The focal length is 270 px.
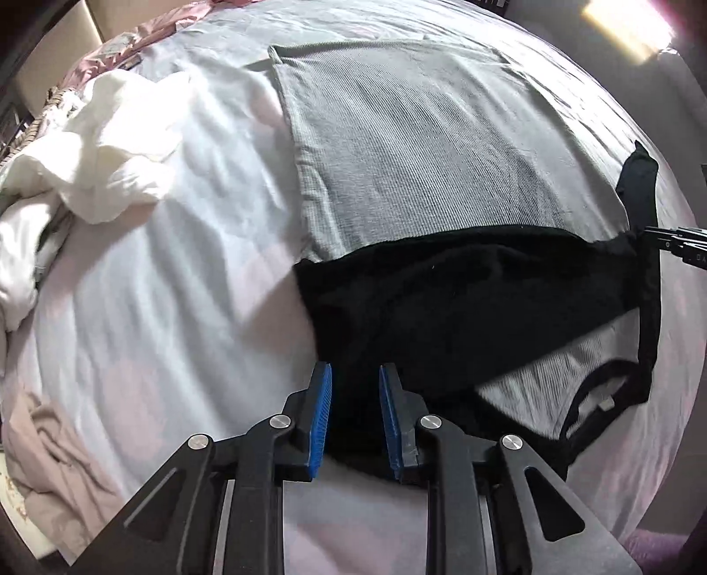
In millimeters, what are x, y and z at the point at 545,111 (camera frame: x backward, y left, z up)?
(-324, -364, 354)

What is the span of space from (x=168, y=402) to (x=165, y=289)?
10.7 cm

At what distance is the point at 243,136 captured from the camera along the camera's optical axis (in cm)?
26.7

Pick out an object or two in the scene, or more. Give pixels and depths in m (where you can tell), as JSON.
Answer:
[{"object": "black sleeves", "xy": [442, 301]}, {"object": "white bed sheet", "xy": [154, 288], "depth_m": 0.216}, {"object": "grey ribbed shirt", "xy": [397, 146], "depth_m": 0.272}, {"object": "beige cloth", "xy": [48, 447]}]

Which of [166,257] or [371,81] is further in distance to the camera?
[371,81]

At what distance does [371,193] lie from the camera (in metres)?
0.252

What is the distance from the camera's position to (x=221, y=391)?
199 mm

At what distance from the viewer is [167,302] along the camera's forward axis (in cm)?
21.5

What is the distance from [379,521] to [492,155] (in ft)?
1.359

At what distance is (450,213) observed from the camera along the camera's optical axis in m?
0.249

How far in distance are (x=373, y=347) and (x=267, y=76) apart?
45.3cm

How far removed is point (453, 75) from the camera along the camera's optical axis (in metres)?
0.334

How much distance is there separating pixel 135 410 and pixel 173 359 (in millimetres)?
77

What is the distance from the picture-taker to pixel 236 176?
0.250 meters

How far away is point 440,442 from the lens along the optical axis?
0.072 m

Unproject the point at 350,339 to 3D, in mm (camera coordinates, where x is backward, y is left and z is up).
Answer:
(-203, 2, -30)

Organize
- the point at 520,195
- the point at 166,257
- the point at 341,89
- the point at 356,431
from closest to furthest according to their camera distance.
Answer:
the point at 356,431 → the point at 166,257 → the point at 520,195 → the point at 341,89

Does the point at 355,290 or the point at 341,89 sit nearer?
the point at 355,290
